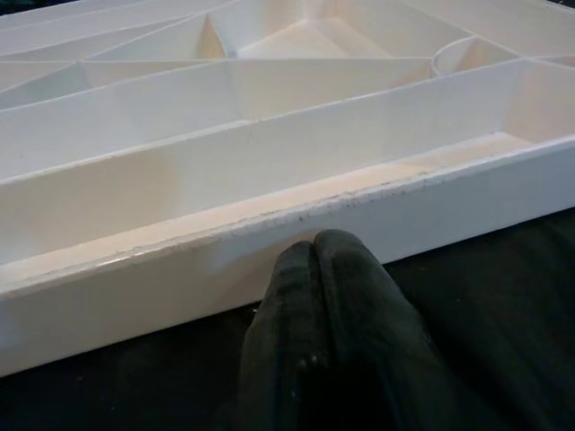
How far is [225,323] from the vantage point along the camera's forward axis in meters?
0.10

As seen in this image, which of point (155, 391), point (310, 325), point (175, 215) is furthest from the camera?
point (175, 215)

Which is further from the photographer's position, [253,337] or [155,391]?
[155,391]

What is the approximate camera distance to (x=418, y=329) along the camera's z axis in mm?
61

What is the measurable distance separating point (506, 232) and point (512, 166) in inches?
1.21

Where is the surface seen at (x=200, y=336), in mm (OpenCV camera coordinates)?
(-24, 35, 101)

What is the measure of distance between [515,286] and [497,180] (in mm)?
29

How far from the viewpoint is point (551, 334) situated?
0.09m

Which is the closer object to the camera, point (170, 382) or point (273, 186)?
point (170, 382)

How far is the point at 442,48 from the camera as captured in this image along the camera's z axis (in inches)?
5.97

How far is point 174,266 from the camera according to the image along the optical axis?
0.277 feet

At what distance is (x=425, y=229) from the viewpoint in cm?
10.5

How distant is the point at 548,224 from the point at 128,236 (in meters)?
0.14

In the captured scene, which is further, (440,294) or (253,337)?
(440,294)

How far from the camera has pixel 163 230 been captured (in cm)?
12.8

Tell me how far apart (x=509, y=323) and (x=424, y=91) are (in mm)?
73

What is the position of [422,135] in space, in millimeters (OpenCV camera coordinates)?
(49, -28, 132)

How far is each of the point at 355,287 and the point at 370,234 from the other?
1.38 inches

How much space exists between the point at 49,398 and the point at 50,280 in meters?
0.04

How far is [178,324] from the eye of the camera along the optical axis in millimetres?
102

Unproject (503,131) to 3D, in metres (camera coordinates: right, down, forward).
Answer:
(0.084, -0.031, 0.142)

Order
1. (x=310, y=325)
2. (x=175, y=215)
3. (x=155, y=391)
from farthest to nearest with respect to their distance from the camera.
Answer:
(x=175, y=215)
(x=155, y=391)
(x=310, y=325)

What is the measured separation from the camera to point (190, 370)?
0.314ft
